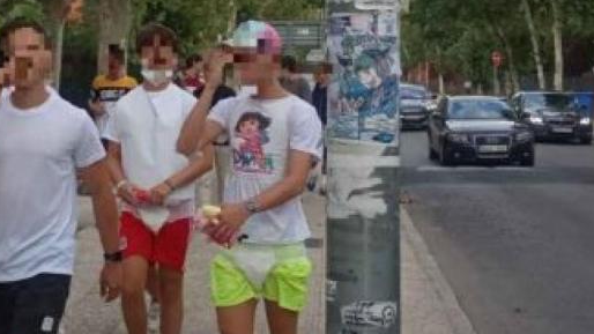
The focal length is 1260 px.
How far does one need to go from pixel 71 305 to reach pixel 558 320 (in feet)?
11.8

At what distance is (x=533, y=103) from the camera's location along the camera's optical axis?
37.6m

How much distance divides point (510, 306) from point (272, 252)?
5269mm

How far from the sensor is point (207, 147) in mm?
5529

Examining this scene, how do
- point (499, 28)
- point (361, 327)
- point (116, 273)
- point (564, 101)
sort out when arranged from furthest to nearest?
1. point (499, 28)
2. point (564, 101)
3. point (116, 273)
4. point (361, 327)

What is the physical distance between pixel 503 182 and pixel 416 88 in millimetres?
27895

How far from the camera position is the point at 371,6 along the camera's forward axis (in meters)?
3.55

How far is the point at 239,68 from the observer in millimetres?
5129

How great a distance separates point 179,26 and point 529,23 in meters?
33.4

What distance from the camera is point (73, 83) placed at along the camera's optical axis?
2372 cm

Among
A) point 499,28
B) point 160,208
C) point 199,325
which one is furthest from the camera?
point 499,28

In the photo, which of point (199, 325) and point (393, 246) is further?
point (199, 325)

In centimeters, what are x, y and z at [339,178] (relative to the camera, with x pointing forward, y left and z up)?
(363, -12, -3)

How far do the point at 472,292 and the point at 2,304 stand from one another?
6630 mm

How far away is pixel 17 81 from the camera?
4491 millimetres

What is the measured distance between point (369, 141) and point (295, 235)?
1.62 m

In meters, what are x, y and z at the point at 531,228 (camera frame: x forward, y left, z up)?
(15.11, -2.77, -0.73)

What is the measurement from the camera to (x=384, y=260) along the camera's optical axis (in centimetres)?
358

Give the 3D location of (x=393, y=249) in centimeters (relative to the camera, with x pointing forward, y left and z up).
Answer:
(360, -27, -23)

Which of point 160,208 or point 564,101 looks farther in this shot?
point 564,101

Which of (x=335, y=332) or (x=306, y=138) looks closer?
(x=335, y=332)

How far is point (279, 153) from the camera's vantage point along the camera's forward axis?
5.09m

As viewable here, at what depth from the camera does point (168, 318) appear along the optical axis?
6302 mm
